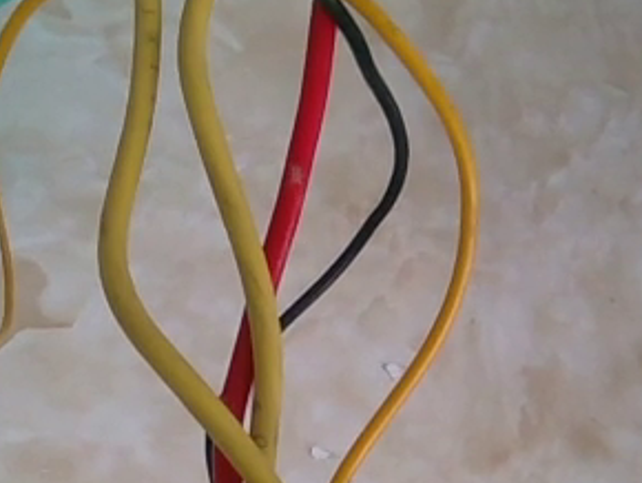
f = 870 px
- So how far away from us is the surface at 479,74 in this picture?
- 43.5 cm
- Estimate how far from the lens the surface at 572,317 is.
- 42.6 cm
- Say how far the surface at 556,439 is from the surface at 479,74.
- 17.6 cm
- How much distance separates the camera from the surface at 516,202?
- 42.5 cm
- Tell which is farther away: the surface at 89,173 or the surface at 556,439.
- the surface at 556,439
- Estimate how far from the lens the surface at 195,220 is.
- 31.9 cm
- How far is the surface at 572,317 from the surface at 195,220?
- 20.3 cm
